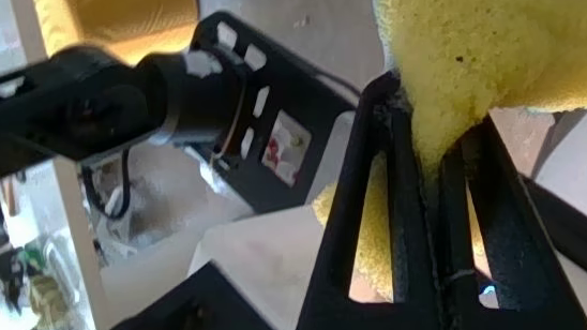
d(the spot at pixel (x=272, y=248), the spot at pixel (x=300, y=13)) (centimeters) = 172.9
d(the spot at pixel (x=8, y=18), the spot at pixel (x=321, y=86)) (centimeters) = 87.4
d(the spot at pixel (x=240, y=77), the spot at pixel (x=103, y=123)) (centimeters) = 14.0
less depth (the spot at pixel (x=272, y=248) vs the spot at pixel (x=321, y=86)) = spot at pixel (x=272, y=248)
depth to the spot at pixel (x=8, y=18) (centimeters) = 127.6
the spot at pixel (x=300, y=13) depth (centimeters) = 202.5
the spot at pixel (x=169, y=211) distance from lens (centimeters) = 357.5
